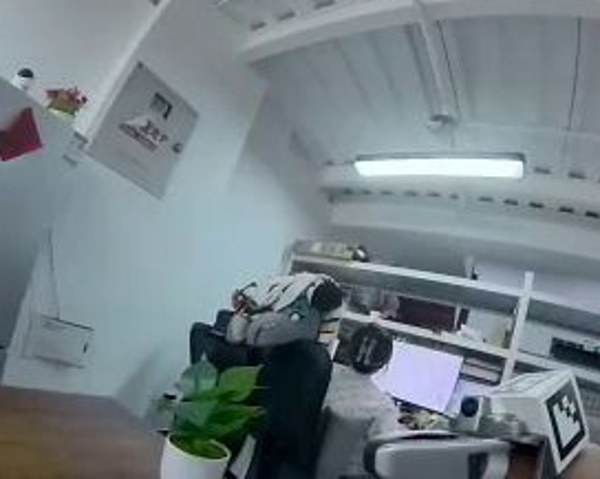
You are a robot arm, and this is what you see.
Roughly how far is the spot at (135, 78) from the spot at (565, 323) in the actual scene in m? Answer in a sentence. The segment joining the spot at (135, 78) and the spot at (565, 323) has a length of 3.13 m.
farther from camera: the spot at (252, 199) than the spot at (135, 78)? yes
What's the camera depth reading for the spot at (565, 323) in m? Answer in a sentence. The spot at (565, 323) appears at a camera distance of 2.08 m.
